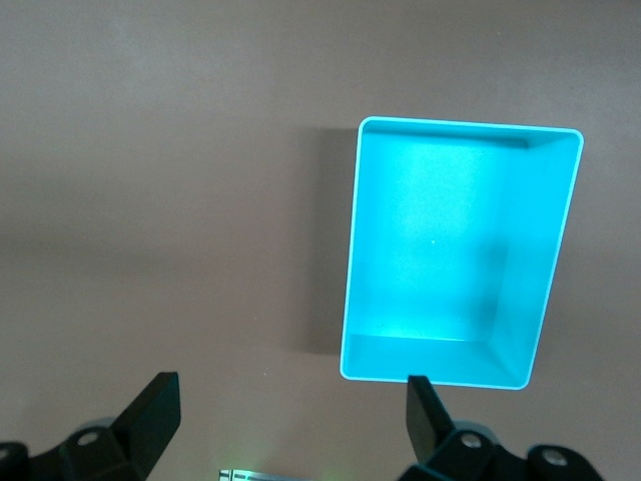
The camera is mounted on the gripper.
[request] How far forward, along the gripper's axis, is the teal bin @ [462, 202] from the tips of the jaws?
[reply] Approx. 37.5 cm.
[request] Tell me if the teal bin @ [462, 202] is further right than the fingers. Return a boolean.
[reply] true
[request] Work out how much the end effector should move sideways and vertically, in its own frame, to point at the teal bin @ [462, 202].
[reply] Right 20.5 cm, up 7.0 cm.
